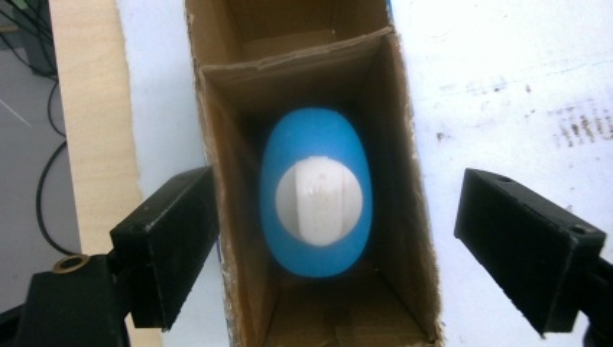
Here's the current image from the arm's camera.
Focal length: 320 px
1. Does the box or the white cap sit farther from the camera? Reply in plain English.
Between the box and the white cap, the object deeper in the scene is the box.
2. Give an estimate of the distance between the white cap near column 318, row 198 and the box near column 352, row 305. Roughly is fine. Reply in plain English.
The segment joining the white cap near column 318, row 198 and the box near column 352, row 305 has a length of 12 centimeters.
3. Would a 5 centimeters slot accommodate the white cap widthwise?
yes
